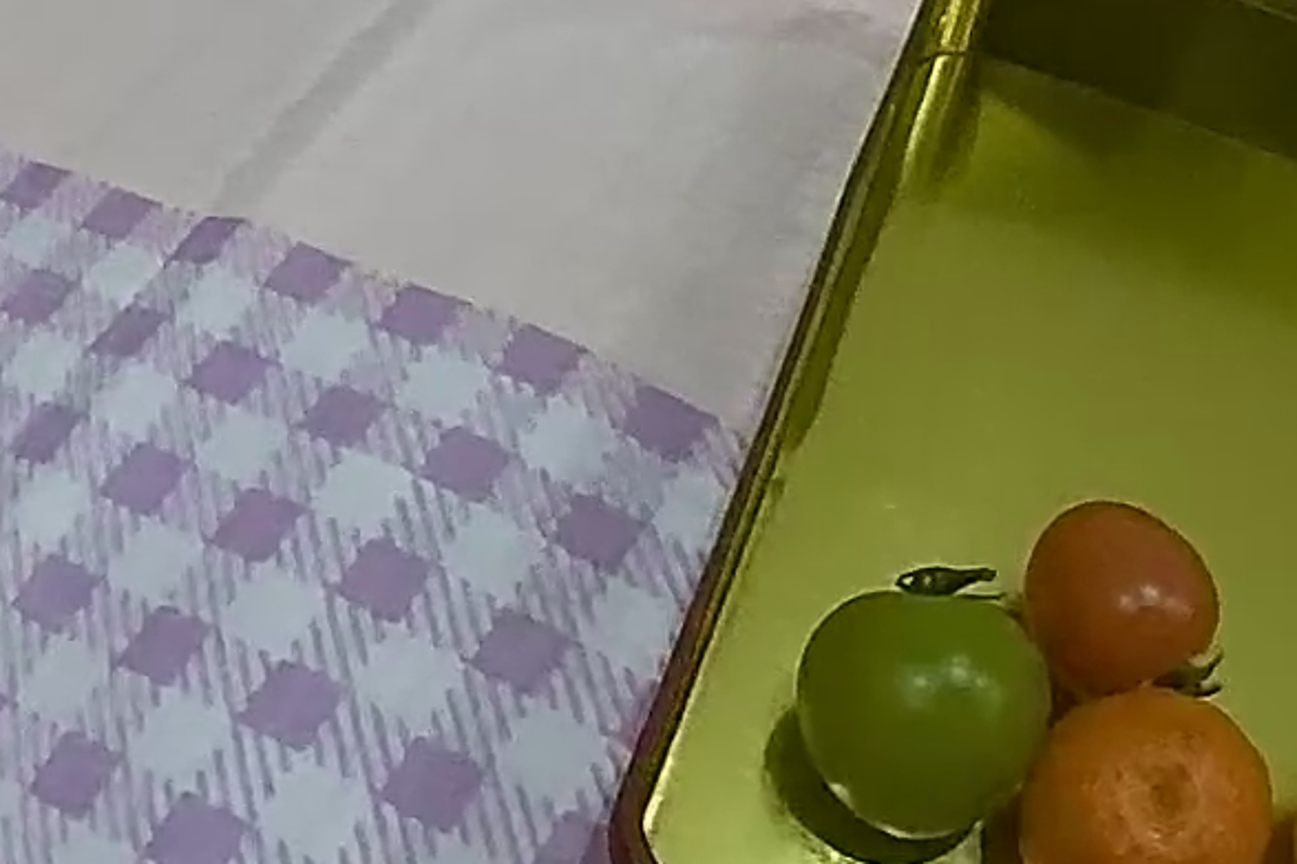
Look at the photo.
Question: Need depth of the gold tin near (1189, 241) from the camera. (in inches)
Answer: Approx. 11.0 in

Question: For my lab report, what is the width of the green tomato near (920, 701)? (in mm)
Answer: Approx. 37 mm

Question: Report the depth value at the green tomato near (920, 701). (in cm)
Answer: Approx. 18.8 cm

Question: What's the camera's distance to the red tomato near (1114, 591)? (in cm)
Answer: Approx. 20.3 cm

